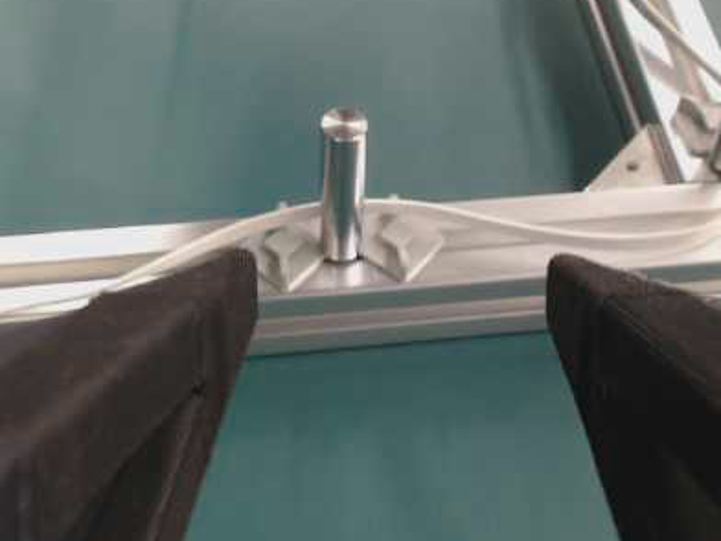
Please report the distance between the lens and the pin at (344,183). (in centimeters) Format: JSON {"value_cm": 30.7}
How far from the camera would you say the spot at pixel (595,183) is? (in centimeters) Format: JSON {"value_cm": 36.6}
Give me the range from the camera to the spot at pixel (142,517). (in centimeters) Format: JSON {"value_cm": 12.5}
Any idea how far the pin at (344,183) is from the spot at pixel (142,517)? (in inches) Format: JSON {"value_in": 7.4}
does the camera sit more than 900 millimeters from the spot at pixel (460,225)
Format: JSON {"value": false}
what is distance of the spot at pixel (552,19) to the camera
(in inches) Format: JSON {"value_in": 17.4}
